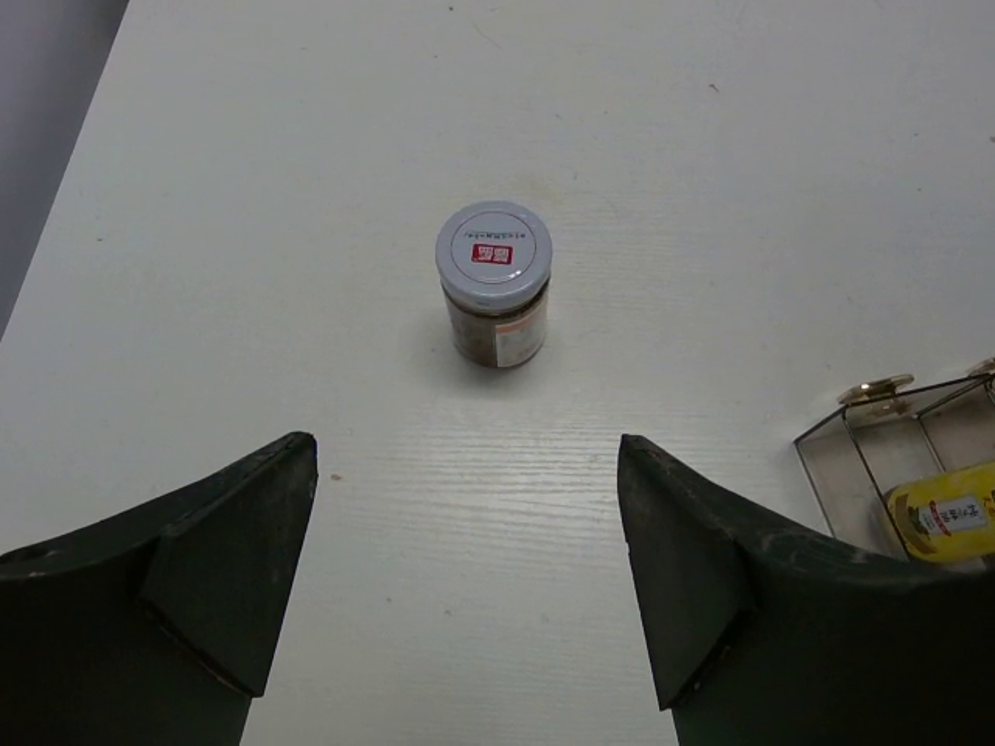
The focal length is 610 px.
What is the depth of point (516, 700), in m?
0.33
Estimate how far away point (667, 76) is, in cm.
48.2
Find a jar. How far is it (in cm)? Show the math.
Pixel: (495, 244)
Endpoints: (442, 285), (548, 285)
Size in pixels = 548 - 442 = 106 px
True size ≈ 5.5 cm
Distance from the camera = focal length · true size / size in pixels = 610 · 5.5 / 106 = 31.7 cm
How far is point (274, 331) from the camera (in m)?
0.41
